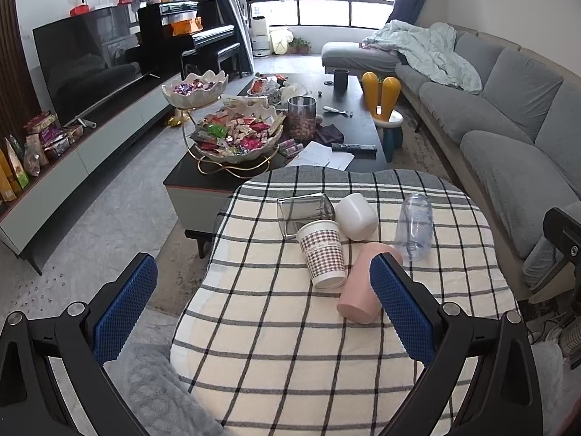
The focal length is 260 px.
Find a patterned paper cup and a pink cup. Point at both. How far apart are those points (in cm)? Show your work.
Patterned paper cup: at (322, 254), depth ≈ 36.0 cm
Pink cup: at (362, 287), depth ≈ 30.6 cm
Offset across the image ≈ 5.8 cm
Depth offset = 36.0 - 30.6 = 5.4 cm
Total distance = √(offset across the image² + depth offset²) = √(5.8² + 5.4²) = 7.9 cm
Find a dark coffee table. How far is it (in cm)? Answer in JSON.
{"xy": [350, 119], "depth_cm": 102.7}
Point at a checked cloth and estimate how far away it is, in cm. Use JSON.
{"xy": [287, 338], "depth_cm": 31.4}
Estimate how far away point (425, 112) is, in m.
1.49
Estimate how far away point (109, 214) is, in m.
1.28
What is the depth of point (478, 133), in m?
0.89
